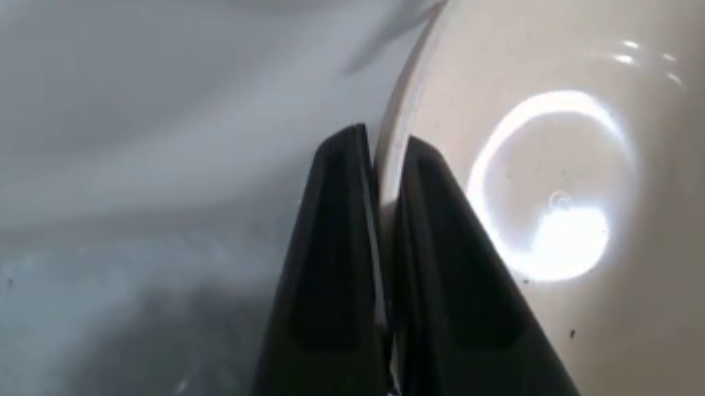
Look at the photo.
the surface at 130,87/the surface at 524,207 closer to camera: the surface at 524,207
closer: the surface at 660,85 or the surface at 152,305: the surface at 660,85
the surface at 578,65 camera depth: 16.6 centimeters
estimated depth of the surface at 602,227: 18.0 centimeters
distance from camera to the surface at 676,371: 17.4 centimeters
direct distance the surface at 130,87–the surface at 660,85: 24.2 centimeters
